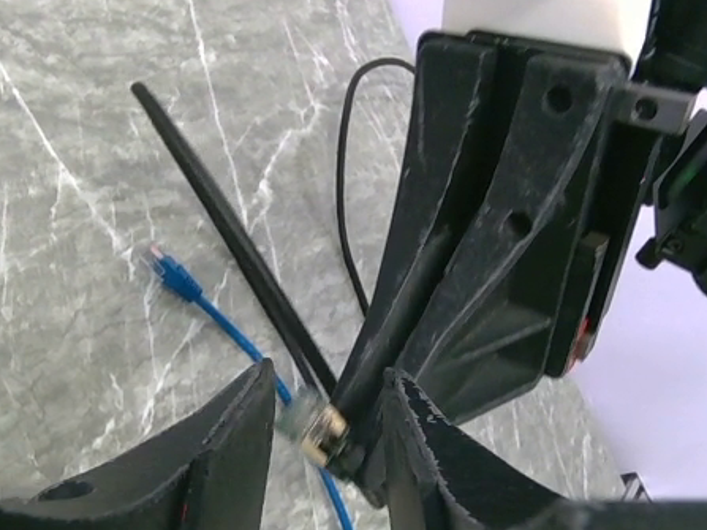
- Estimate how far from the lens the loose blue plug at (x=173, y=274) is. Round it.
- 37 cm
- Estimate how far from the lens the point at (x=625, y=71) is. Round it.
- 16 cm
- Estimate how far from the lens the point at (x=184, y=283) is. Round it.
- 37 cm
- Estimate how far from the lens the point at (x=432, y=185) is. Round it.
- 17 cm
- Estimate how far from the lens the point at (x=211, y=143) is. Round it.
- 46 cm
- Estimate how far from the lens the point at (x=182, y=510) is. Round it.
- 7 cm
